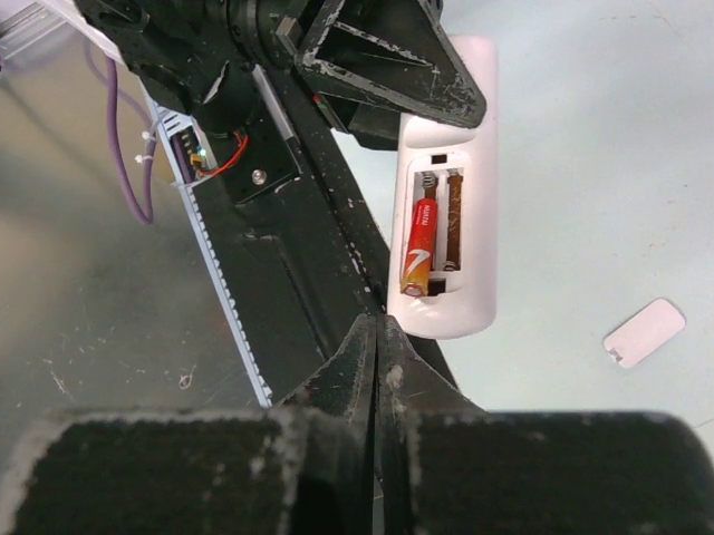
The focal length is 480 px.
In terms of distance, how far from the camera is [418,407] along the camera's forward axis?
0.254ft

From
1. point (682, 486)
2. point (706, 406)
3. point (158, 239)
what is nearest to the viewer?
point (682, 486)

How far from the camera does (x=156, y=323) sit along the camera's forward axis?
0.46 meters

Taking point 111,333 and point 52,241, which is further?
point 52,241

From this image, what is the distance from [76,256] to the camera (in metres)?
0.51

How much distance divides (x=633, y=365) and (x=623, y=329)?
0.03m

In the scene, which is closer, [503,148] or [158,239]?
[503,148]

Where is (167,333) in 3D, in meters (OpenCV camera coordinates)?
(-0.176, 0.062, 0.455)

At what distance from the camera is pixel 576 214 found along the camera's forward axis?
1.272ft

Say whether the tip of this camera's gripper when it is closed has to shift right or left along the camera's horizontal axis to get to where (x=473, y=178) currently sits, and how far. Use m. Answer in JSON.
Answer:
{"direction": "right", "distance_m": 0.042}

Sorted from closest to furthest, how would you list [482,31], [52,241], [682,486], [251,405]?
1. [682,486]
2. [251,405]
3. [482,31]
4. [52,241]

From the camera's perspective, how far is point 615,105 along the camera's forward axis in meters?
0.40

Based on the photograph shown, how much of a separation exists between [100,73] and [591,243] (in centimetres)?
56.1

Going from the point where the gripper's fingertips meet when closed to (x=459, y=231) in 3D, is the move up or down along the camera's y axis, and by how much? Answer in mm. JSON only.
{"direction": "up", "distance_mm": 32}

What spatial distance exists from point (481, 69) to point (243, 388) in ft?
1.06

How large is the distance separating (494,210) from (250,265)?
296 millimetres

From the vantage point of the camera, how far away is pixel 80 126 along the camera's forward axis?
1.820 feet

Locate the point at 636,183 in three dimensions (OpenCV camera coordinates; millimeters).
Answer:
(229, -69, 381)

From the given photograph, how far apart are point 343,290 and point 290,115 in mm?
195

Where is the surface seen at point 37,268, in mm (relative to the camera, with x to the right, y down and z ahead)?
(-336, 1, 517)

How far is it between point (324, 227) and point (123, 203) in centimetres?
22.6

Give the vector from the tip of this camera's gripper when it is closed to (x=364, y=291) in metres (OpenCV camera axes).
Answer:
(0.000, 0.003, 0.268)

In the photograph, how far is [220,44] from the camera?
28.6cm

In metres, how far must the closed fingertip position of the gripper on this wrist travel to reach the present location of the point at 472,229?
0.07

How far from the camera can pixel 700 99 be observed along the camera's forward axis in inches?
15.14

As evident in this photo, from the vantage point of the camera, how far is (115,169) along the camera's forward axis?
0.53 m

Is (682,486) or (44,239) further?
(44,239)
